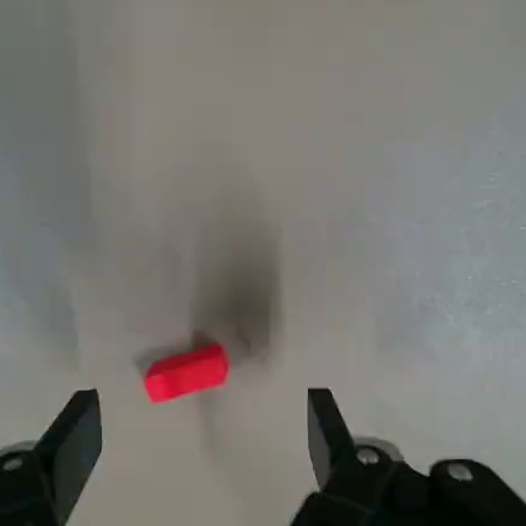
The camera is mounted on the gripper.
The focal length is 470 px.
Along whichever side is longest, how long is the red block in m? Roughly is fine. Number only.
0.03
Find the depth of the red block. I need it in m. Roughly is fine. Number only.
0.18
Does the red block measure wider than 0.03 m across? (yes/no)
No
